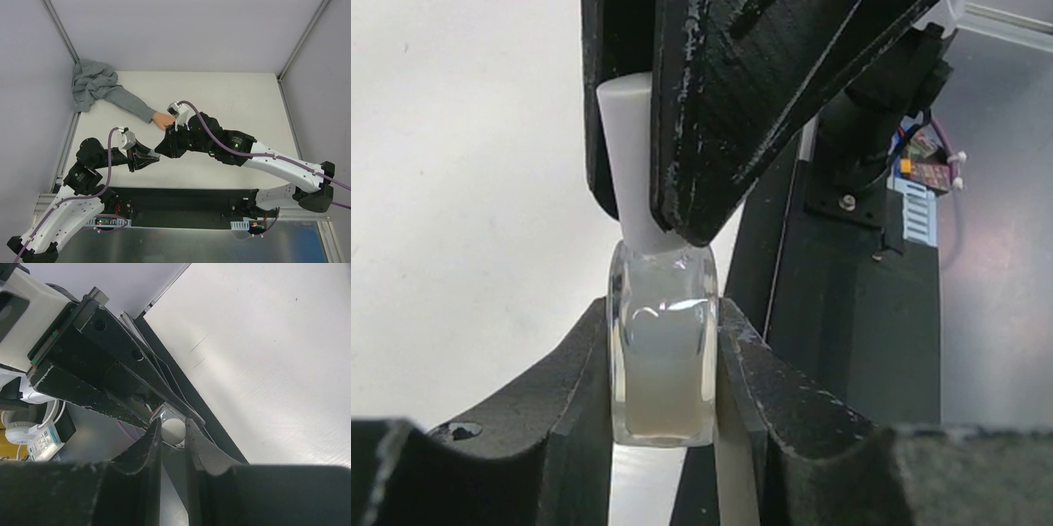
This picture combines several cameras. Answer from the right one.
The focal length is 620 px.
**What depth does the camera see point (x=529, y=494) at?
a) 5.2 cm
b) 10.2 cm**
a

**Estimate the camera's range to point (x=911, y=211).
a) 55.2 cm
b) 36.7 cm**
a

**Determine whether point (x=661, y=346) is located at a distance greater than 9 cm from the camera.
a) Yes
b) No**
a

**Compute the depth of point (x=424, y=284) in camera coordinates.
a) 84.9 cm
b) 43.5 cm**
b

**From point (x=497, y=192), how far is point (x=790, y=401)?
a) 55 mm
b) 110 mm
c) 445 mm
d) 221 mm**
c

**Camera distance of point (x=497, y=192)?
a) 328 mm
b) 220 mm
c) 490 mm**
c

